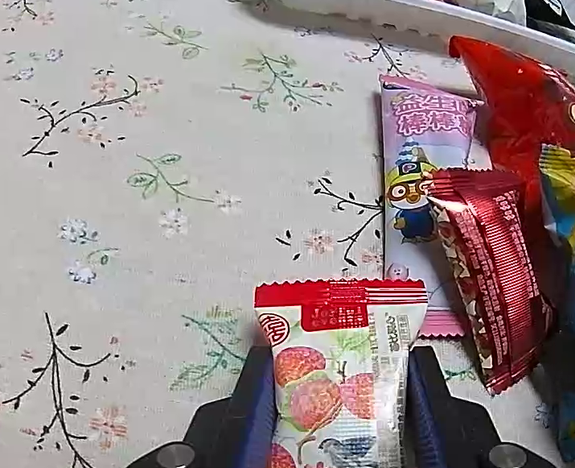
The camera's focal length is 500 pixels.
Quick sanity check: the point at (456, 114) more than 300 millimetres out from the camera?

No

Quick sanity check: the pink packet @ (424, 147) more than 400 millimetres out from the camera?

No

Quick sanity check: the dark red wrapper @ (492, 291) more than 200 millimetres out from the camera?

No

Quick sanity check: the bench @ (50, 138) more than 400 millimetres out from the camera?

No

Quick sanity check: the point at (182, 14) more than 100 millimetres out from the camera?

Yes

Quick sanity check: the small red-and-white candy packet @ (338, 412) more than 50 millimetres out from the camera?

Yes

